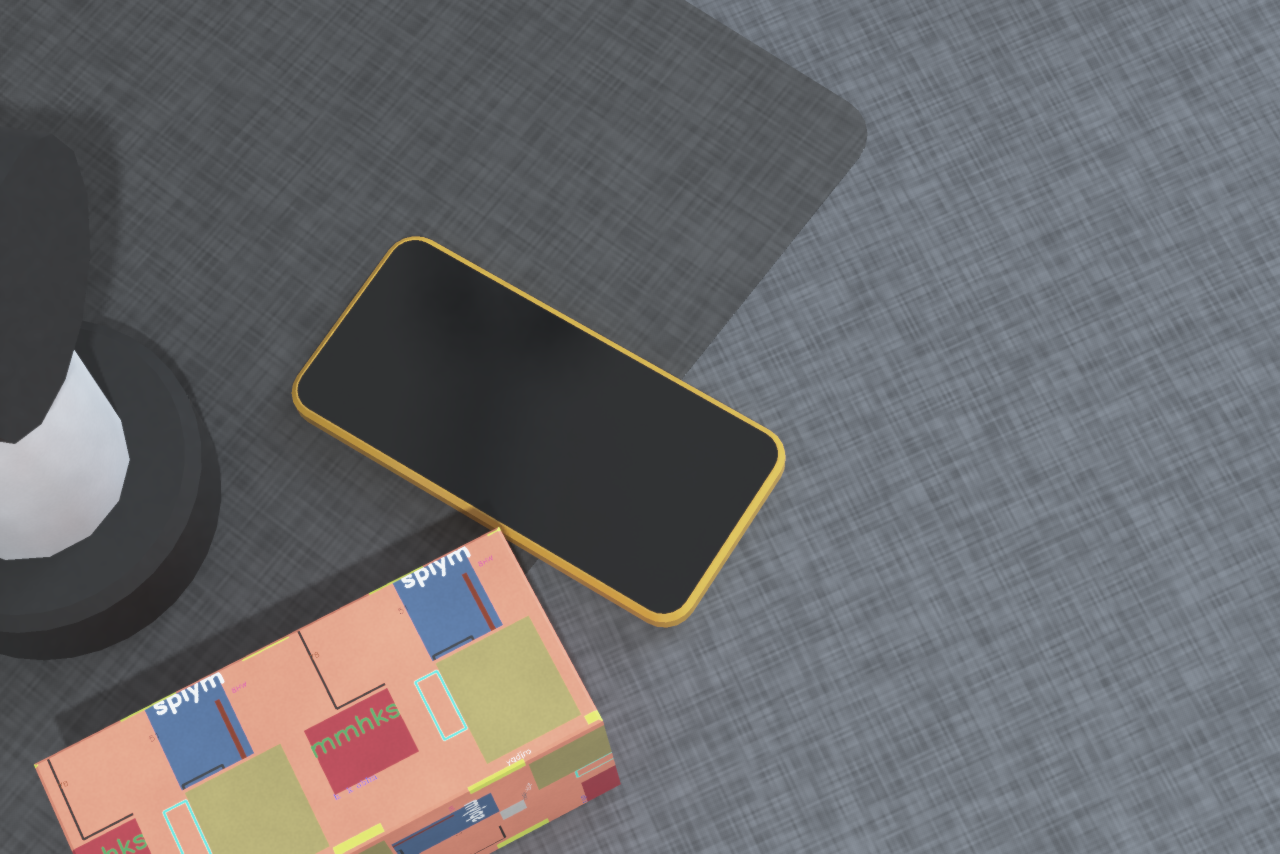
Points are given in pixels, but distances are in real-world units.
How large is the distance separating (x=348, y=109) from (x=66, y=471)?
0.178 metres

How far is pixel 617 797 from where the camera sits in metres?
0.739

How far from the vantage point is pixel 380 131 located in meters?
0.824

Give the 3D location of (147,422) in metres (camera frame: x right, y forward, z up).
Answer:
(-0.143, 0.753, 0.001)

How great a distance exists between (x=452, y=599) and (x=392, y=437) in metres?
0.098

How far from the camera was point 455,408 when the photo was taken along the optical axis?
77.8 cm

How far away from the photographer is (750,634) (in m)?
0.755

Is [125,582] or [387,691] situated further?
[125,582]

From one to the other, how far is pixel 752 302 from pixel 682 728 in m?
0.136

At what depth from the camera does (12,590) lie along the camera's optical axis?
73.6 centimetres

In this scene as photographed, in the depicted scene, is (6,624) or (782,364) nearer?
(6,624)

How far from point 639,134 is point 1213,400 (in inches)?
7.74

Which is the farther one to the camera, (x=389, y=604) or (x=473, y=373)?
(x=473, y=373)

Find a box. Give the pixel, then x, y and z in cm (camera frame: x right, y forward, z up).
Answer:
(356, 733), at (-7.4, 67.9, -8.0)

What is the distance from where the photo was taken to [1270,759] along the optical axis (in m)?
0.731

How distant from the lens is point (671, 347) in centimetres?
79.0

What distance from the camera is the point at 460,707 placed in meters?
0.680

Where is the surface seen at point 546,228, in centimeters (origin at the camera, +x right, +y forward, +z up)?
(-2.9, 80.8, 6.2)
